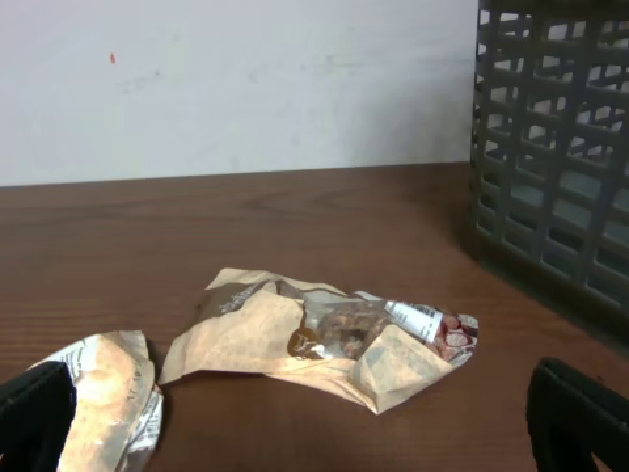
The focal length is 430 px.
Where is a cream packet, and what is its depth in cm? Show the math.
Position in the image: (363, 346)
Edges: (194, 325), (464, 361)
Apparent size = sqrt((464 - 194)**2 + (361 - 325)**2) = 272 px
Real size ~ 18.5 cm
Distance from the camera = focal length * real size / apparent size = 430 * 18.5 / 272 = 29.2 cm
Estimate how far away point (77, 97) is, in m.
0.564
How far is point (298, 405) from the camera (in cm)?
28.4
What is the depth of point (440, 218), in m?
0.485
